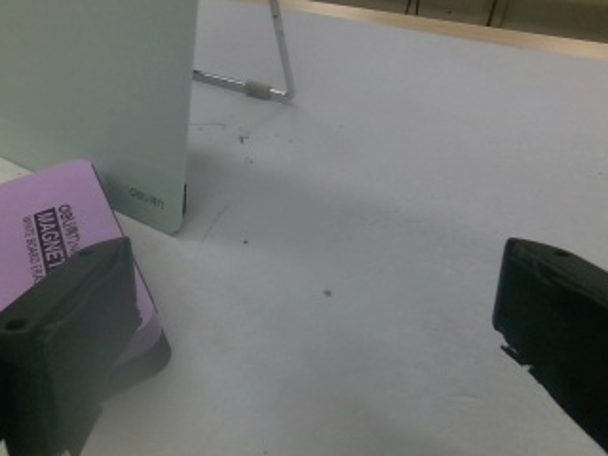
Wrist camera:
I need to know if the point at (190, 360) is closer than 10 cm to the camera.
No.

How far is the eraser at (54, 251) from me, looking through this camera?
14.9 cm.

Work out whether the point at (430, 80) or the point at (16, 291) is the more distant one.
The point at (430, 80).

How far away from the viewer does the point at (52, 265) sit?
14.4 cm.

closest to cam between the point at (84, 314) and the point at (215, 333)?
The point at (84, 314).

